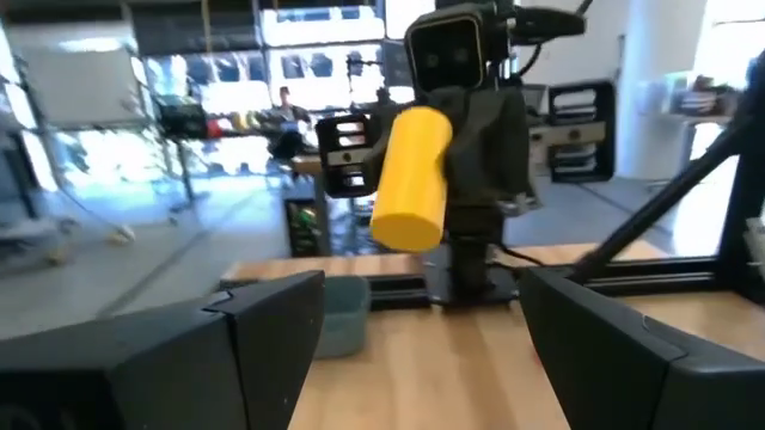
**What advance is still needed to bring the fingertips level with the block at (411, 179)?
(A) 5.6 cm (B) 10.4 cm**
(A)

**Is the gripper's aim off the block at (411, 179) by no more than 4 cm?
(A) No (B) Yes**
(B)

